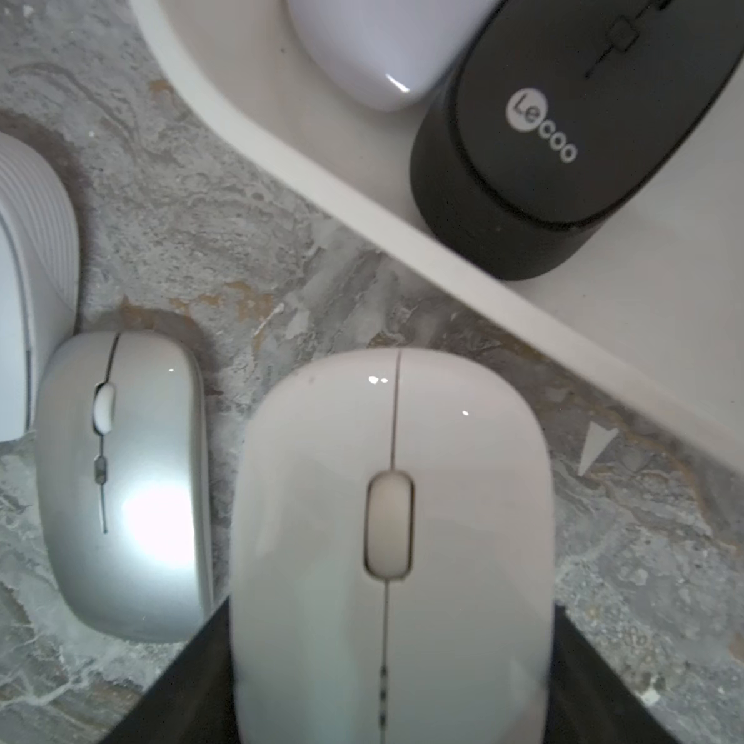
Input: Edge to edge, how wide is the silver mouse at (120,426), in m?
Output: 0.058 m
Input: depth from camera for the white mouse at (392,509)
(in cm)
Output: 7.0 cm
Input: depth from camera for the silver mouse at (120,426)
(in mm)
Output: 139 mm
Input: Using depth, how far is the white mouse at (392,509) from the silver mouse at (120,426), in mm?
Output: 112 mm
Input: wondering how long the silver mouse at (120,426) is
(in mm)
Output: 107 mm
